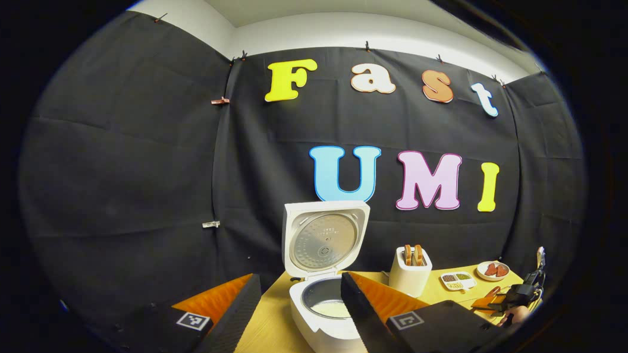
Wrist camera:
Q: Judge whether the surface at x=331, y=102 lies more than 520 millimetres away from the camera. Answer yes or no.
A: yes
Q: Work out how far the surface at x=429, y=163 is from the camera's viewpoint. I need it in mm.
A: about 777 millimetres
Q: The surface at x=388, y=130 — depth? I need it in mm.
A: about 840 millimetres
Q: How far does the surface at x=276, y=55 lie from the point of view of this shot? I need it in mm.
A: about 963 millimetres
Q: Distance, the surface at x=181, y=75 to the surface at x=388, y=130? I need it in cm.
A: about 104.3 centimetres
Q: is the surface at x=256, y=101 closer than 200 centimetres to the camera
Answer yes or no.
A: yes
